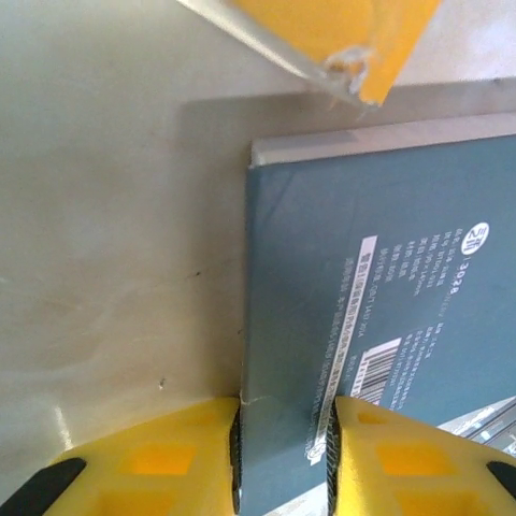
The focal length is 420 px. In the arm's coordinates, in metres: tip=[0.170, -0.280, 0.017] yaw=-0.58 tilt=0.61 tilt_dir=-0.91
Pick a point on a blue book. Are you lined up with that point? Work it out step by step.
Blue book: at (427, 257)
Where the gripper would land if lowered vertically: (286, 415)
Error right in the picture ≈ 0.026 m
Error up in the picture ≈ 0.037 m
Picture right, in the arm's axes = (cos(yaw), sin(yaw)) = (cos(-0.58), sin(-0.58)) = (0.836, -0.548)
Picture up, in the arm's axes = (-sin(yaw), cos(yaw)) = (0.548, 0.836)
Move = error right × picture right + error up × picture up = 0.026 × (0.836, -0.548) + 0.037 × (0.548, 0.836) = (0.042, 0.017) m
New position = tip + move = (0.170, -0.280) + (0.042, 0.017) = (0.212, -0.263) m
Distance to move = √(0.042² + 0.017²) = 0.045 m
Lined up (within 0.02 m)? 0.045 ≥ 0.02, so no
